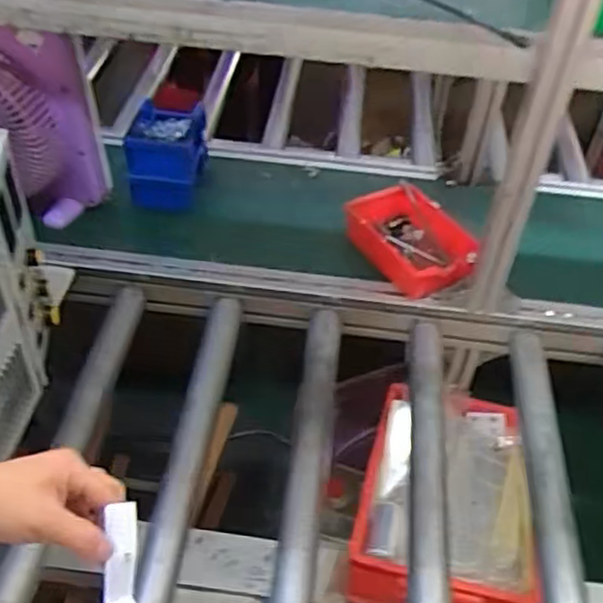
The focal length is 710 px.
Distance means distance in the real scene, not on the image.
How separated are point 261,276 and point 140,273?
0.188 m

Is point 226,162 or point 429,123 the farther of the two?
point 429,123

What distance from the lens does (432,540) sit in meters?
0.800

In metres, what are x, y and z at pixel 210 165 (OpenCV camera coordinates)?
(-0.169, -0.253, 1.324)

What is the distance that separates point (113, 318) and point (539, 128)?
634 millimetres

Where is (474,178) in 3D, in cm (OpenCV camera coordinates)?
(32.4, -23.1, 133.4)

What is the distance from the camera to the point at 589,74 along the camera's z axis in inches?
33.19

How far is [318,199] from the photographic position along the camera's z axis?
48.26 inches

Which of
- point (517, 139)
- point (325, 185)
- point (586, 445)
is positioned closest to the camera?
point (517, 139)

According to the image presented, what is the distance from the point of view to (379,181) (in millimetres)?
1259

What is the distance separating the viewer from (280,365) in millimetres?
1936

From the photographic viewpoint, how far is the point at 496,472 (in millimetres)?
1127

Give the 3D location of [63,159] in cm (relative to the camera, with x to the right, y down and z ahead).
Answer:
(-37.7, -22.5, 112.8)

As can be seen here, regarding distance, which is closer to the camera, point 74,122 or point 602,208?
point 74,122

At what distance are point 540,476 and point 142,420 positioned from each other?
1128 millimetres

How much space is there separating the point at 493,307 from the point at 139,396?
1.086 meters

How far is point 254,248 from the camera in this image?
3.817 ft

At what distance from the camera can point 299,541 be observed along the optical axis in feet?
2.611

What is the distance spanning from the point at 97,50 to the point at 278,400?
0.951m

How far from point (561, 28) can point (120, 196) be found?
2.389 feet

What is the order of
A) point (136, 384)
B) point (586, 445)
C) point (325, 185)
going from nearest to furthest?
1. point (325, 185)
2. point (586, 445)
3. point (136, 384)

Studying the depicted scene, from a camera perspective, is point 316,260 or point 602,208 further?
point 602,208

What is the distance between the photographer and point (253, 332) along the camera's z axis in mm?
1990
